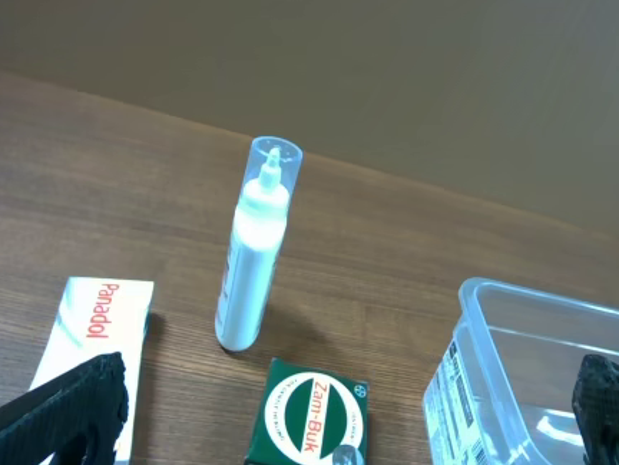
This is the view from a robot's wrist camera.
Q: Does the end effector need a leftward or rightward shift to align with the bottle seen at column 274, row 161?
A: Left.
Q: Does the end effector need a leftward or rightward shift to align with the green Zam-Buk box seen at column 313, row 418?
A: Left.
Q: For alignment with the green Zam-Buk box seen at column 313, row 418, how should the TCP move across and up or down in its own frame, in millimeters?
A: Left 22 mm and down 138 mm.
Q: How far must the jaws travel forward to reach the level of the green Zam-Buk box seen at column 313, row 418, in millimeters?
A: 106 mm.
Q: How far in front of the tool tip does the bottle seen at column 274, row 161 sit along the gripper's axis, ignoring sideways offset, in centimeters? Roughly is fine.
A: 17 cm.
